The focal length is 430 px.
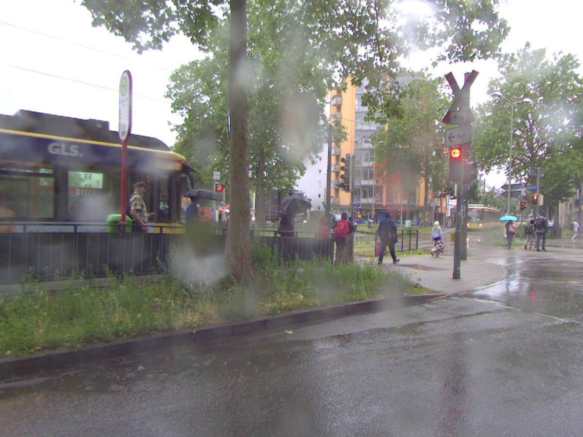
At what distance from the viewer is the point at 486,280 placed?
10.2m

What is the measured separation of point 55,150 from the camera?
894cm

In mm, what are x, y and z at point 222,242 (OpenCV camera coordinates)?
(-1133, 385, 7092)

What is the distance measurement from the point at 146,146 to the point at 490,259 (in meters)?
12.1

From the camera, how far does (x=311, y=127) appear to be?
1275 inches

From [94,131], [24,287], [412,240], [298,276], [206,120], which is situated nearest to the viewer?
[24,287]

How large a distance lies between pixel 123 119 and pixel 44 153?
2.67 meters

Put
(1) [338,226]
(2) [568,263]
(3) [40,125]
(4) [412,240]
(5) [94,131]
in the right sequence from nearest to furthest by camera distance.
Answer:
(3) [40,125]
(5) [94,131]
(1) [338,226]
(2) [568,263]
(4) [412,240]

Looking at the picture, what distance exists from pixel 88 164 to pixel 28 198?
9.48 feet

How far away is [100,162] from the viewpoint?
9554 millimetres

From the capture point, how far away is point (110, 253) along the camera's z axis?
23.7 feet

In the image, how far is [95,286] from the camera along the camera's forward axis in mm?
5842

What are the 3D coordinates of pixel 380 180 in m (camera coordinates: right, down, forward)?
(13.88, -5.63, 66.81)

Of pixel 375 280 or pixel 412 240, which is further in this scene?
pixel 412 240

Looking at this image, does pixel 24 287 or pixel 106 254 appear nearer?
pixel 24 287

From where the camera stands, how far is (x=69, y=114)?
9407 mm

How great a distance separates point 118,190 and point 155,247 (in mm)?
1176

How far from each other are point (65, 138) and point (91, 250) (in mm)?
3335

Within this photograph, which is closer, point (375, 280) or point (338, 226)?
point (375, 280)

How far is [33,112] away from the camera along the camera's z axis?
8.99 meters

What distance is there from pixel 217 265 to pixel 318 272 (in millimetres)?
2095

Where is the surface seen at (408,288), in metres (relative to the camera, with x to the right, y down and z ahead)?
(2.20, 1.27, 8.06)

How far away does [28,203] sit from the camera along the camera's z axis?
28.5 feet
